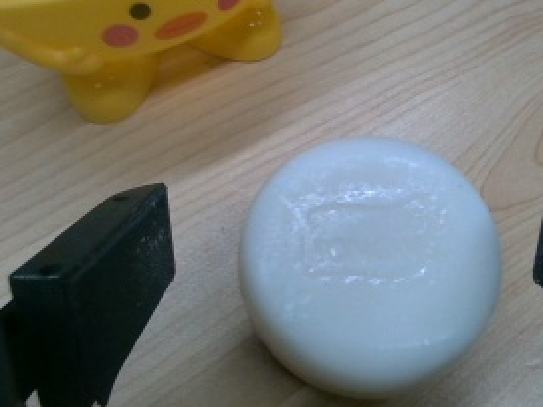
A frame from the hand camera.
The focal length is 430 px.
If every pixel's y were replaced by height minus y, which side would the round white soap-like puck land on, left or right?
right
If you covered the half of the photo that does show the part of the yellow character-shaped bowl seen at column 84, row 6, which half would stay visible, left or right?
right
